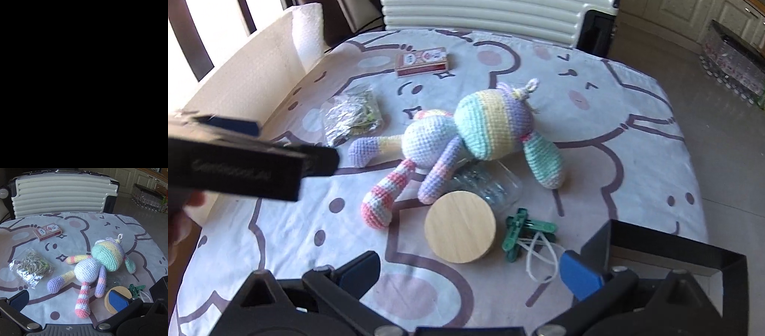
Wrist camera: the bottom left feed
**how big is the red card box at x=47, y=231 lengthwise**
87 millimetres.

